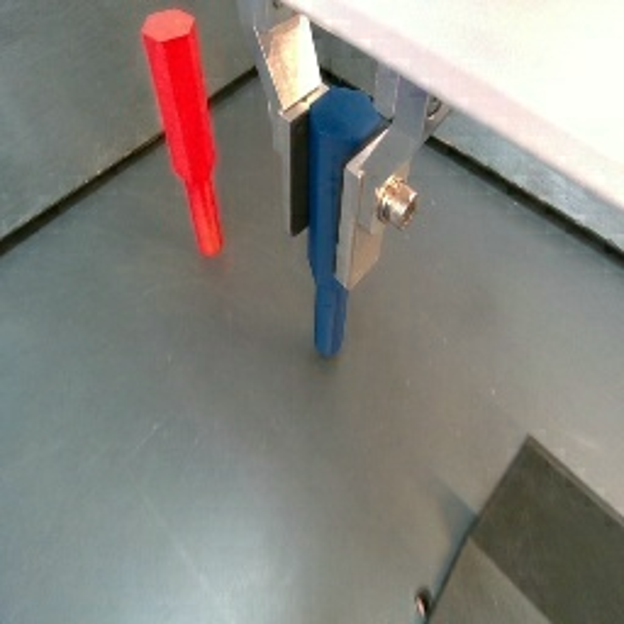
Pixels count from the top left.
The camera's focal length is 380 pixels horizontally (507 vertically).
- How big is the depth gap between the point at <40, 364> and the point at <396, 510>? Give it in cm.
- 3.0cm
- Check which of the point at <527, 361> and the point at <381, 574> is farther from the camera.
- The point at <527, 361>
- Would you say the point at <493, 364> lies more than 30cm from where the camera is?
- No
